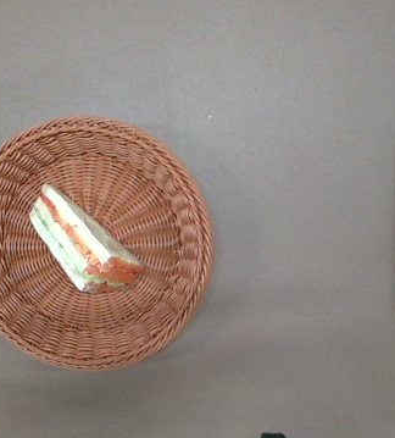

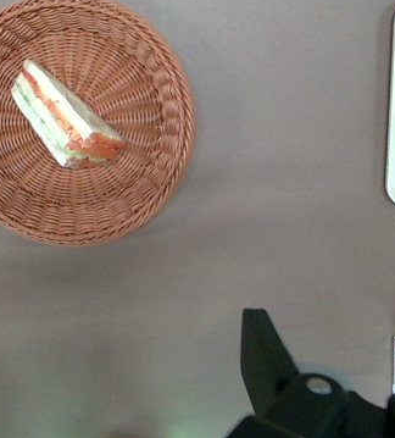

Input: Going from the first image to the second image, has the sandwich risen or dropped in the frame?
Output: risen
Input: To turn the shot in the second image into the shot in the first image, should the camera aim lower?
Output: no
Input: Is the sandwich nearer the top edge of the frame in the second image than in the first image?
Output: yes
